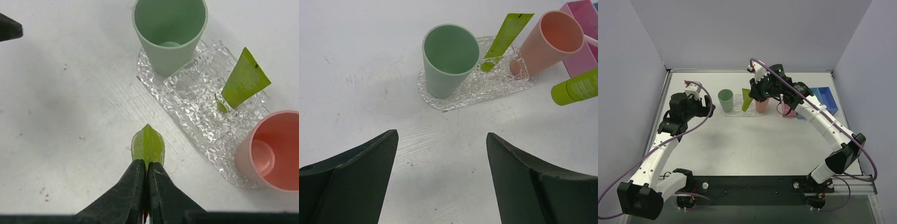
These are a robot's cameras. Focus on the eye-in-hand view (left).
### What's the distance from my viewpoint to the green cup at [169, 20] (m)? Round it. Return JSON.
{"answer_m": 0.41}

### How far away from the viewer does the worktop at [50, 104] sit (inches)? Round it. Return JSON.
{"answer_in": 18}

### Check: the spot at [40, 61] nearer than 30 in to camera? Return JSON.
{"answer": true}

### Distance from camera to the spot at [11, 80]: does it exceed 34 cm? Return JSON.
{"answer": true}

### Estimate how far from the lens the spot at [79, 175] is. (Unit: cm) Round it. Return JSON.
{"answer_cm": 44}

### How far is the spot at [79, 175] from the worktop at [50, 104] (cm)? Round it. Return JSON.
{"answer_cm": 13}

